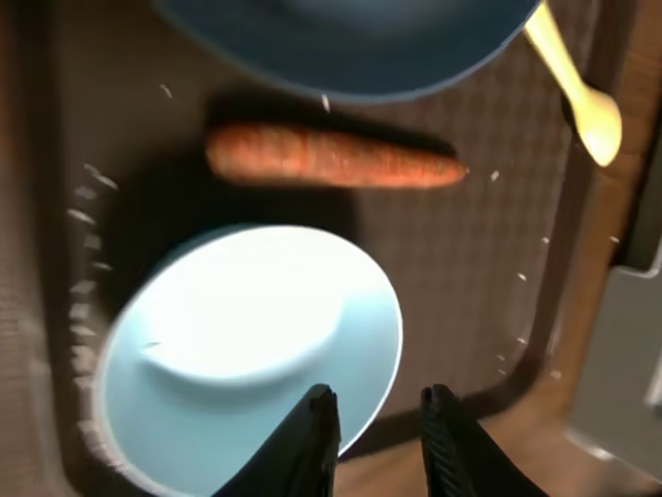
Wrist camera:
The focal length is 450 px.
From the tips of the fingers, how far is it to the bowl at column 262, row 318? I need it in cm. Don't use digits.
Thirteen centimetres

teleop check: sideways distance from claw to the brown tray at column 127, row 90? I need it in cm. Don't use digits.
Nine centimetres to the left

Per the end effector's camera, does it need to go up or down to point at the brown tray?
Up

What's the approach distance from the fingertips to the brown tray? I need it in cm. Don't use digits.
Ten centimetres

